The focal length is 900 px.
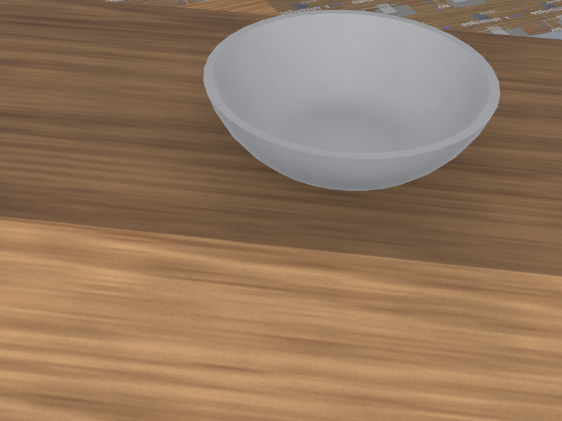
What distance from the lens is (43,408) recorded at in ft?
0.71

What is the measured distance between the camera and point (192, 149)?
30.6cm

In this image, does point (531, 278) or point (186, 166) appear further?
point (186, 166)

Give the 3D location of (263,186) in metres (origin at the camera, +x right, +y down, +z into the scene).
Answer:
(-0.006, -0.008, 0.290)

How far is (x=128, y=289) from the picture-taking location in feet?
0.82

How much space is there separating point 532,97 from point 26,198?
188mm

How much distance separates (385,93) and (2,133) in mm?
135

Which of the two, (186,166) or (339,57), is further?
(339,57)

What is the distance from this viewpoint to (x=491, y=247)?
26.9 centimetres

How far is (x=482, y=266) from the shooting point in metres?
0.26

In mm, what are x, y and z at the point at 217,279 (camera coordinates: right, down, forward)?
(-18, 20, 255)

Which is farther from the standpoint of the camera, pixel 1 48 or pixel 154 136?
pixel 1 48

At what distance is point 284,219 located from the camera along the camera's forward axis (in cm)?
27.7

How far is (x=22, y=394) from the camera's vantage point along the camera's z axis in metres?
0.22

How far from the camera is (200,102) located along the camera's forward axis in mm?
329

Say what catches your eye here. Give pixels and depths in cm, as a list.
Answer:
- bowl [350,96]: 32.5 cm

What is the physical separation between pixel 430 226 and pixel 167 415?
10.4 cm
